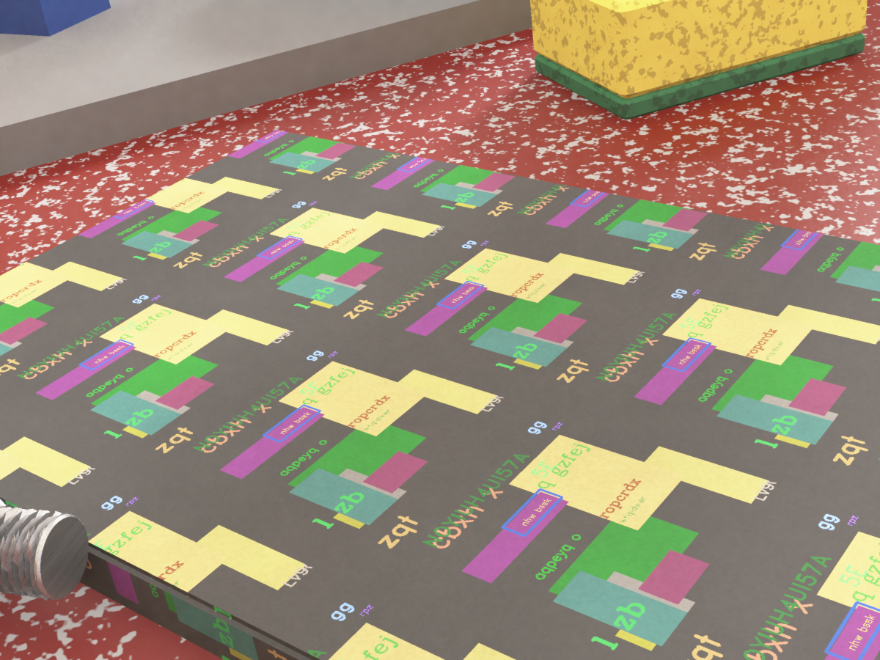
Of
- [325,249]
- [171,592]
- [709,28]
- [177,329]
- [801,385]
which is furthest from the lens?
[709,28]

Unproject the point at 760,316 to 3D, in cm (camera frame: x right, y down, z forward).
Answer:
(6.3, -0.3, 24.4)

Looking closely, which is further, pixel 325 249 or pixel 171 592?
pixel 325 249

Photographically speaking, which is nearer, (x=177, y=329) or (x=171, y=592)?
(x=171, y=592)

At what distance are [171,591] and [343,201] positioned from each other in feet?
0.460

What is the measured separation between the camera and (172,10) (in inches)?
18.57

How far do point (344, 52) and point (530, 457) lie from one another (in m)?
0.243

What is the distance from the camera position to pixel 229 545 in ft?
0.663

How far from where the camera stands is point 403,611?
18.4 cm

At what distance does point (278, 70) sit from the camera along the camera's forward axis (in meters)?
0.413

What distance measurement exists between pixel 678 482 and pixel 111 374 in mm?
118

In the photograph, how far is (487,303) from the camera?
0.856 feet

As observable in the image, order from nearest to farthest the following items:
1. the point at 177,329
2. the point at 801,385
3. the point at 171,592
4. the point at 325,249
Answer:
the point at 171,592 < the point at 801,385 < the point at 177,329 < the point at 325,249

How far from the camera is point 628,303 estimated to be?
0.833 ft

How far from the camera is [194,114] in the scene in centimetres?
40.6

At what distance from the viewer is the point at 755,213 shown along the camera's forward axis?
0.305 metres

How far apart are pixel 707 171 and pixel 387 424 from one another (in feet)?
0.468

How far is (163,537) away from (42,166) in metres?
0.215

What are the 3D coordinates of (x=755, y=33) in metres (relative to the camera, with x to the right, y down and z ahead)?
(0.094, -0.088, 0.371)

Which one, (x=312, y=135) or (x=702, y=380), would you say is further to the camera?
(x=312, y=135)

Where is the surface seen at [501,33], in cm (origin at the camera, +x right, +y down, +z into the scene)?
(2.2, -10.6, 44.7)

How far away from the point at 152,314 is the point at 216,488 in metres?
0.070

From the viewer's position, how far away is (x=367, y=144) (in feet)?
1.223
